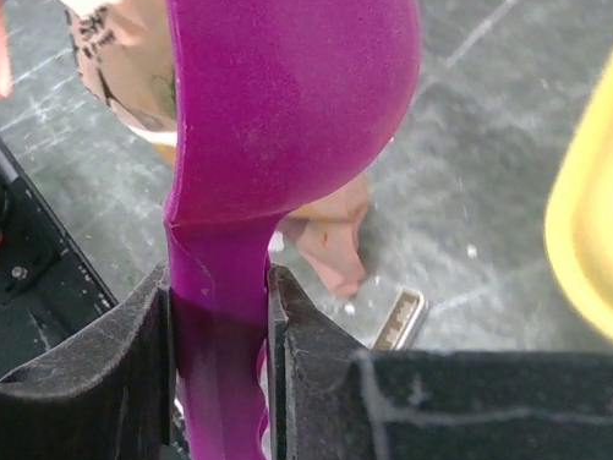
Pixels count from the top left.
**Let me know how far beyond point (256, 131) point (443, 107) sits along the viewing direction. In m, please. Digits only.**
0.352

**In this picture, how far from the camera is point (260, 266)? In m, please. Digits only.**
0.114

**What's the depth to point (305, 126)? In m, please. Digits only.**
0.082

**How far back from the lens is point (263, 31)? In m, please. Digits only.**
0.074

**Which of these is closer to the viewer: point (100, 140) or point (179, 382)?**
point (179, 382)

